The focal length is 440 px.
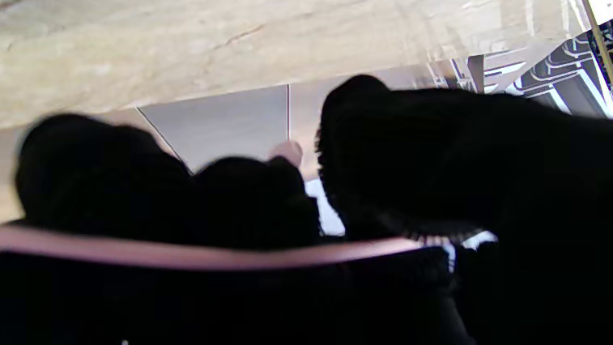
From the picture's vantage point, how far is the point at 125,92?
0.435m

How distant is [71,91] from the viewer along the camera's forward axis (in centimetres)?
39.9

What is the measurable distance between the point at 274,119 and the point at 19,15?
374 millimetres

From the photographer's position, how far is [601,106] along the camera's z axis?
1065 mm

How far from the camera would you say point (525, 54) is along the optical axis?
0.851 m

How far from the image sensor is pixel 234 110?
58.6 cm

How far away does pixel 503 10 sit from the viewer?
544mm

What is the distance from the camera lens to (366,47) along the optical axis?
51.9 cm

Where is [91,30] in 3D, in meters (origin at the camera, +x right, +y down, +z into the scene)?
(-0.149, -0.099, 0.308)

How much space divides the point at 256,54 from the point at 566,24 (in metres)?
0.560

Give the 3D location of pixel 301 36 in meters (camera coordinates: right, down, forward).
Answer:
(-0.004, -0.132, 0.429)

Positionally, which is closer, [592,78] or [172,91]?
[172,91]

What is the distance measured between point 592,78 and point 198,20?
1056mm

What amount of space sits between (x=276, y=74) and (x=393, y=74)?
0.239 meters

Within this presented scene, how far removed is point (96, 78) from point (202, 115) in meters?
0.186

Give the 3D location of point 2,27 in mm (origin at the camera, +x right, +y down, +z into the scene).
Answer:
(-188, -90, 273)

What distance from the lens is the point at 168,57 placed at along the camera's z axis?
38.6 centimetres

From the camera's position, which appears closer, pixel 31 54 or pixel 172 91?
pixel 31 54

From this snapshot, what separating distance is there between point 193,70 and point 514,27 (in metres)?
0.464

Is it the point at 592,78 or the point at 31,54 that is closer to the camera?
the point at 31,54

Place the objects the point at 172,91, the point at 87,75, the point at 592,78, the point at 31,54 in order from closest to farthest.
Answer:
the point at 31,54
the point at 87,75
the point at 172,91
the point at 592,78

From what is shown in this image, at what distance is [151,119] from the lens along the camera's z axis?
53.2 cm

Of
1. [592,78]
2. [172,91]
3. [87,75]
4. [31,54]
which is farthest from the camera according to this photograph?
[592,78]
